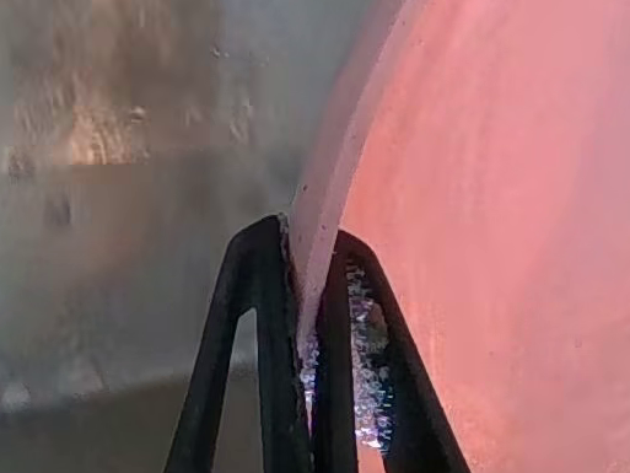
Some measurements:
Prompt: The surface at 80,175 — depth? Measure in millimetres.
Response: Depth: 382 mm.

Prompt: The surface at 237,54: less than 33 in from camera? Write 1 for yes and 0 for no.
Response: 1

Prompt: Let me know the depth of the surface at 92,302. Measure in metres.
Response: Depth: 0.402 m.

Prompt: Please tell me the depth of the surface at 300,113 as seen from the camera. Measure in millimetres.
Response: I'd say 435 mm.

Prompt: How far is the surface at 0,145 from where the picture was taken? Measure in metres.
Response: 0.359 m or so.

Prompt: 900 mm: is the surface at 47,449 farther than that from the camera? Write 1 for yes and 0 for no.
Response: 0

